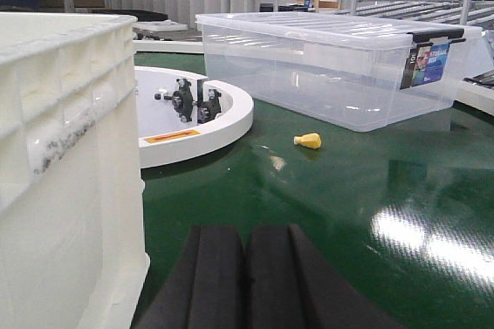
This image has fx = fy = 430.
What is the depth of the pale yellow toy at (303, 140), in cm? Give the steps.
True size ~ 4.5 cm
Edges: (293, 140), (320, 140)
Apparent size = 320 - 293 = 27 px
Distance from the camera = focal length * true size / apparent size = 430 * 4.5 / 27 = 71.7 cm
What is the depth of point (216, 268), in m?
0.10
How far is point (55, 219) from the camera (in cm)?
22.9
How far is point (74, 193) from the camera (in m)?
0.26
